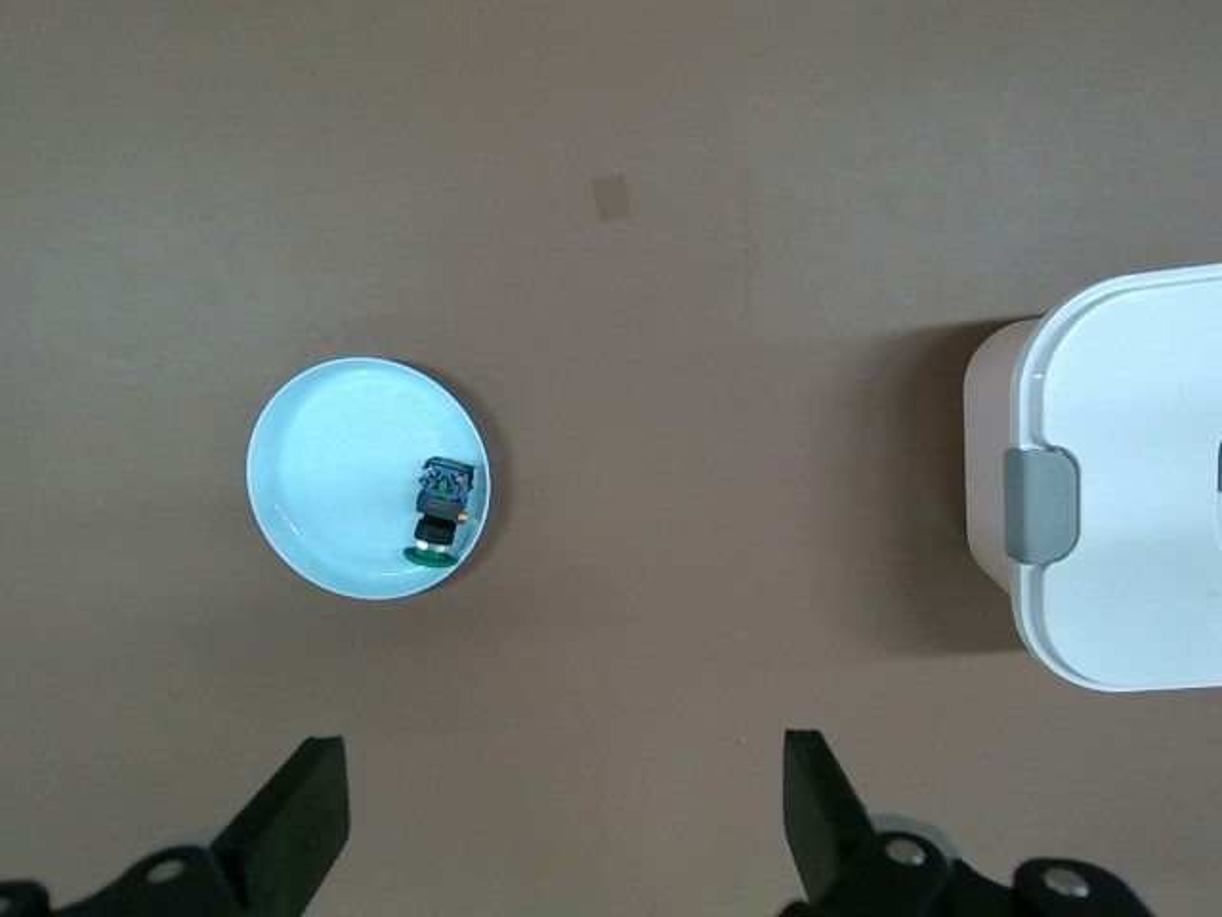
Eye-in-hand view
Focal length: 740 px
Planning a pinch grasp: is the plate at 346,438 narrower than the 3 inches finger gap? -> No
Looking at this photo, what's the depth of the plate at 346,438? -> 56.5 centimeters
